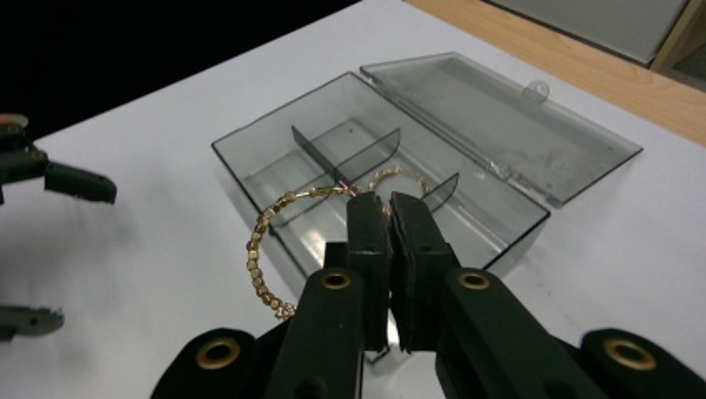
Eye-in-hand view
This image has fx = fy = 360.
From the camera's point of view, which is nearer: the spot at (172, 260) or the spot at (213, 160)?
spot at (172, 260)
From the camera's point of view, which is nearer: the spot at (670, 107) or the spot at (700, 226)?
spot at (700, 226)
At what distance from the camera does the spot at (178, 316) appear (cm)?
22.2
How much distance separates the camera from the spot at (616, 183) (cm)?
24.6
